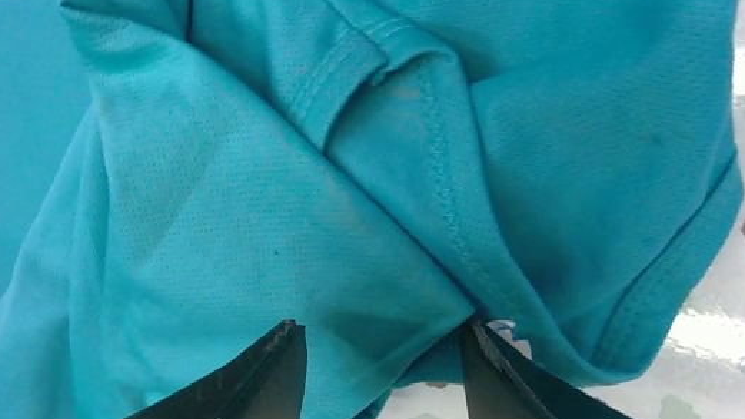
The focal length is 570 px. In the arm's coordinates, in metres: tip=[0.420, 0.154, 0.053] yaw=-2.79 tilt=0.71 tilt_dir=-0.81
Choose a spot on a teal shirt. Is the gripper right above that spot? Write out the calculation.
Teal shirt: pixel (379, 132)
Spot straight below the gripper: (389, 325)
Offset right in the image ≈ -0.002 m
Offset up in the image ≈ 0.052 m
Image right, in the arm's axes = (cos(yaw), sin(yaw)) = (cos(-2.79), sin(-2.79)) = (-0.939, -0.344)
Image up, in the arm's axes = (-sin(yaw), cos(yaw)) = (0.344, -0.939)
Move = offset right × image right + offset up × image up = -0.002 × (-0.939, -0.344) + 0.052 × (0.344, -0.939) = (0.020, -0.048) m
Target = tip + move = (0.420, 0.154) + (0.020, -0.048) = (0.440, 0.106) m
Distance to move = √(0.020² + (-0.048)²) = 0.052 m
Lined up (within 0.02 m)? 0.052 ≥ 0.02, so no
